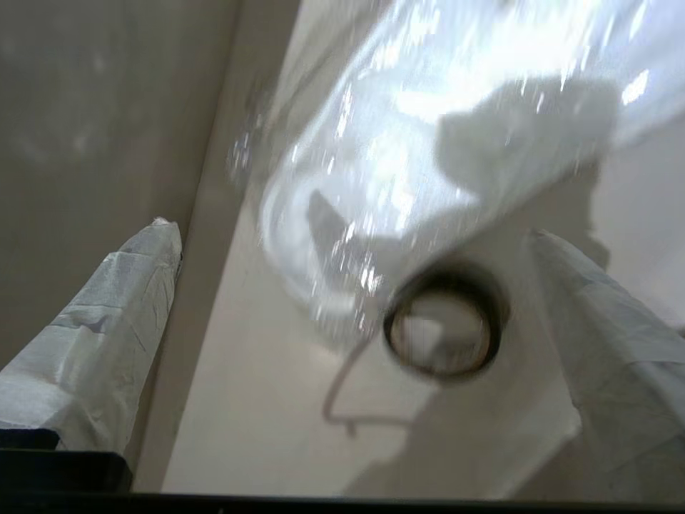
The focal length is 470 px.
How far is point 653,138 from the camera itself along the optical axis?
213mm

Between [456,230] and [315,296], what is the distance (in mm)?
82

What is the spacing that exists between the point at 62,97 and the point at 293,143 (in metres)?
0.152

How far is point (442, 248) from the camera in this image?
0.735 feet

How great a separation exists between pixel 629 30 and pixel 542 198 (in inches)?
3.33

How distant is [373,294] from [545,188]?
0.099 meters

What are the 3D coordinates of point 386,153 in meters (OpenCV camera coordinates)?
(0.019, -0.046, 0.210)

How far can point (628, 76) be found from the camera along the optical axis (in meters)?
0.180

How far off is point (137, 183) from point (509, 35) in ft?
0.729

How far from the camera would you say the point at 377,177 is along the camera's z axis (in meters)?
0.215

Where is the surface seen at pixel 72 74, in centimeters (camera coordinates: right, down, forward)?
(-15.8, -10.7, 26.0)

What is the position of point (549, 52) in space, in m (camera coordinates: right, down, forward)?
(0.076, -0.075, 0.177)

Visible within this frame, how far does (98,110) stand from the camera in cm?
26.6

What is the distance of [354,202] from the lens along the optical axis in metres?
0.223

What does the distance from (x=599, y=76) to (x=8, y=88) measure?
319 millimetres

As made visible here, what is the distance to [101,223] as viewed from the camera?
0.301m

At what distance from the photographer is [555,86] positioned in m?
0.182

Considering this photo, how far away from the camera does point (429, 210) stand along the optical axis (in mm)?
214
